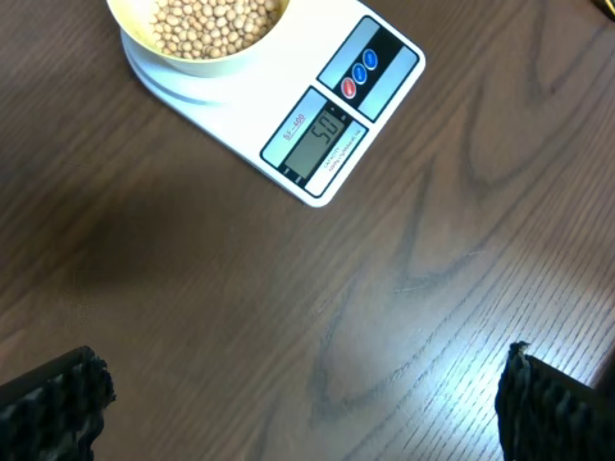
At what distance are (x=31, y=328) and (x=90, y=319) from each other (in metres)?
0.043

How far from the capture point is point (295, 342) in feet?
1.018

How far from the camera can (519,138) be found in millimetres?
337

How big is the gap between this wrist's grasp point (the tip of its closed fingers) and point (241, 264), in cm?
22.6

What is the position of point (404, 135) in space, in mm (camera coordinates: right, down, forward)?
(77, -76, 333)

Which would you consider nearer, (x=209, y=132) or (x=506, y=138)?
(x=209, y=132)

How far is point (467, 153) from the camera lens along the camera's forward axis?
33.3 centimetres

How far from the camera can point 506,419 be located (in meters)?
0.098

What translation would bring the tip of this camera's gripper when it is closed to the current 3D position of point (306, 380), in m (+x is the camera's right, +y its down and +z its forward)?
(0.001, 0.077, 0.212)

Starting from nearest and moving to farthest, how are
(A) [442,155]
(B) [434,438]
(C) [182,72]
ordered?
(C) [182,72] → (B) [434,438] → (A) [442,155]

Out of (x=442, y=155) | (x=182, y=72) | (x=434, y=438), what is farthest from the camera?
(x=442, y=155)

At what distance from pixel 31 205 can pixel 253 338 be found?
19.8cm

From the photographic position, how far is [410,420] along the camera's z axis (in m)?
0.306

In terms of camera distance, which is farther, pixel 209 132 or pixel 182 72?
pixel 209 132

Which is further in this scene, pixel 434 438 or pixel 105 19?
pixel 105 19

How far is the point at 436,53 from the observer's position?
343 millimetres

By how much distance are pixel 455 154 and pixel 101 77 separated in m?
0.289

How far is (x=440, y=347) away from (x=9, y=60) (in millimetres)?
406

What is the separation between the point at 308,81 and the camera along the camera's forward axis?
1.025ft

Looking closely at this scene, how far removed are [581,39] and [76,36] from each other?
0.420m

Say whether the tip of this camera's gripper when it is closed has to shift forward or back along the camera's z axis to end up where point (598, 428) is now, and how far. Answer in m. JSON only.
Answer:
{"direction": "back", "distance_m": 0.027}

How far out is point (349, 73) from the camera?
12.48 inches

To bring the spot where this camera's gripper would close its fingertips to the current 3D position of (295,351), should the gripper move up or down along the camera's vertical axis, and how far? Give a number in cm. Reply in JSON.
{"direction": "down", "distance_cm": 5.6}

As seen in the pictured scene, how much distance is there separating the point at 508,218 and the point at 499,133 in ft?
0.228

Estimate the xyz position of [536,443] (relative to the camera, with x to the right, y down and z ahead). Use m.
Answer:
(0.047, 0.044, 0.085)

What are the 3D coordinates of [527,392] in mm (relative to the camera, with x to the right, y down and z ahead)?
(47, 35, 88)

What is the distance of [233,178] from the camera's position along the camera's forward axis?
324mm
